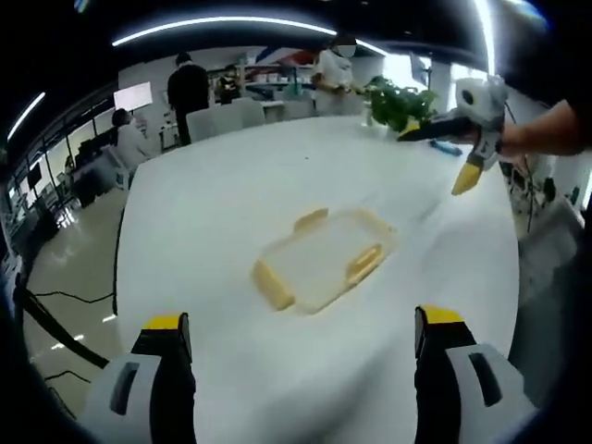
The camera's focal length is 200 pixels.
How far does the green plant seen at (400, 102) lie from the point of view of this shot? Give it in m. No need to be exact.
Approximately 0.63m
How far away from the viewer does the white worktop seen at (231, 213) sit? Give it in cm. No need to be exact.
Approximately 33cm
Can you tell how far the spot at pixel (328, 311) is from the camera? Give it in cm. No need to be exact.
Approximately 19cm
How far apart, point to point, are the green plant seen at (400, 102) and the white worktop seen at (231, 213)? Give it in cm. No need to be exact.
Approximately 78cm
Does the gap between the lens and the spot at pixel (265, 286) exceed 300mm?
No
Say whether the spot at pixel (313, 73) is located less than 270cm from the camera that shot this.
Yes
